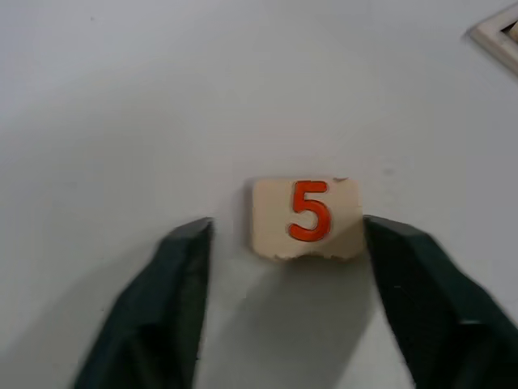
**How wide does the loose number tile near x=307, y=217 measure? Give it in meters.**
0.025 meters.

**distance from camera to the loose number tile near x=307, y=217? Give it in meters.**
0.103 meters.

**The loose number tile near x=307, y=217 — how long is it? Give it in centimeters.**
3.6 centimeters.

